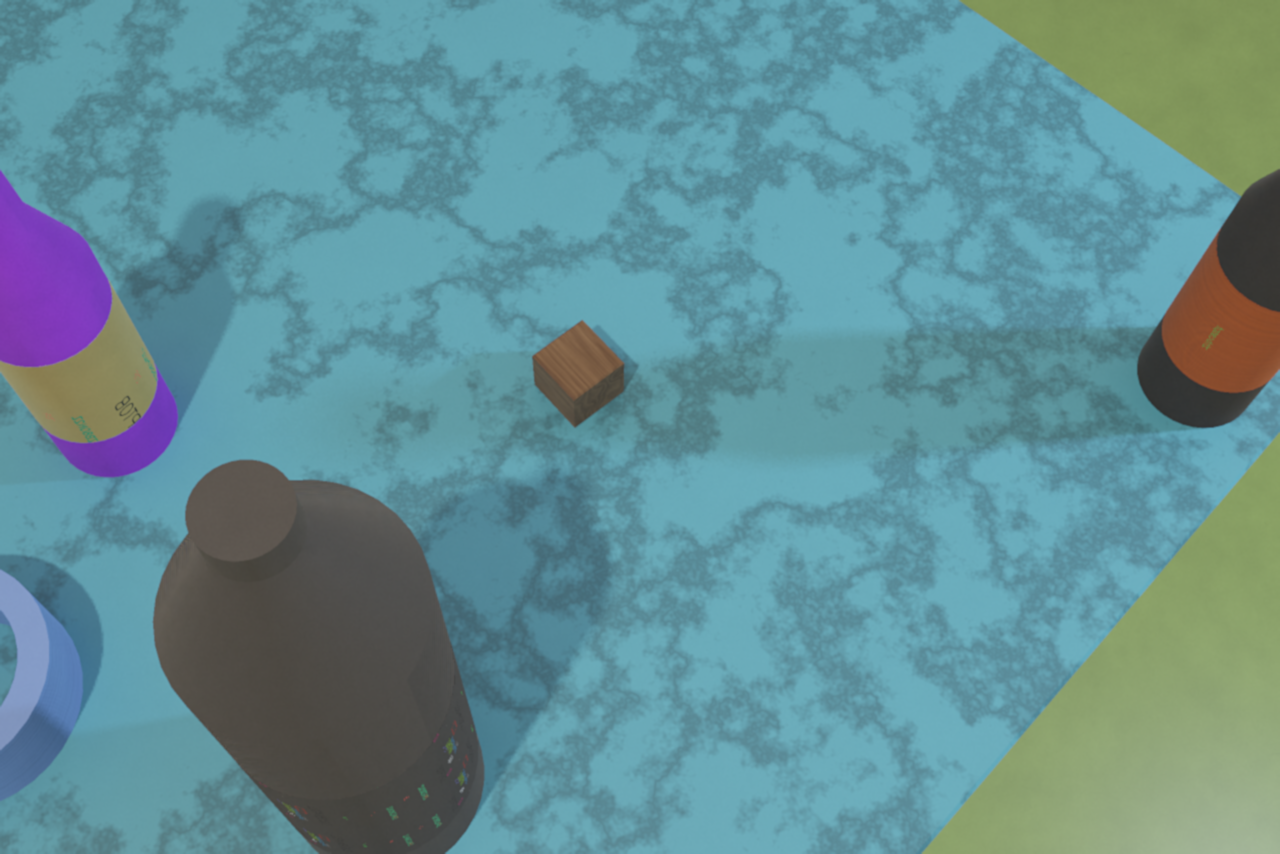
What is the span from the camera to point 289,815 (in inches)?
23.08

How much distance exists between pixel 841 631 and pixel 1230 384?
0.730 feet

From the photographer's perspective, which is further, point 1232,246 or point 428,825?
point 1232,246

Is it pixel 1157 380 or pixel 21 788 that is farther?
pixel 1157 380

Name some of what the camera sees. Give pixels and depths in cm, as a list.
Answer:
- bottle [321,660]: 45.0 cm

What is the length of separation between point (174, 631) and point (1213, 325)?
48.7 cm

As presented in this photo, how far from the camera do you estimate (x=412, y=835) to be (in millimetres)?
619

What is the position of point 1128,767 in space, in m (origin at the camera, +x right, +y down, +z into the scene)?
(0.471, 0.328, 1.476)

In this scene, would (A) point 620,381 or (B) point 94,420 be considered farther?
(A) point 620,381

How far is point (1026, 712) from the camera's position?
713 mm

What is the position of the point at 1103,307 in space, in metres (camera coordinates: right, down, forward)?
(0.245, -0.063, 0.810)

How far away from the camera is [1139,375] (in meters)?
0.790

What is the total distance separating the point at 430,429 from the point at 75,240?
20.1 cm

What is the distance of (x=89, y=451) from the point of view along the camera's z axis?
2.389 feet

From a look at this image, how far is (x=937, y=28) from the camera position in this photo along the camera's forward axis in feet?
2.923

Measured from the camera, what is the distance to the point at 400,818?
1.927 ft

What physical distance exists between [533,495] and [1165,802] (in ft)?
3.132

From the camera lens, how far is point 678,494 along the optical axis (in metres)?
0.758
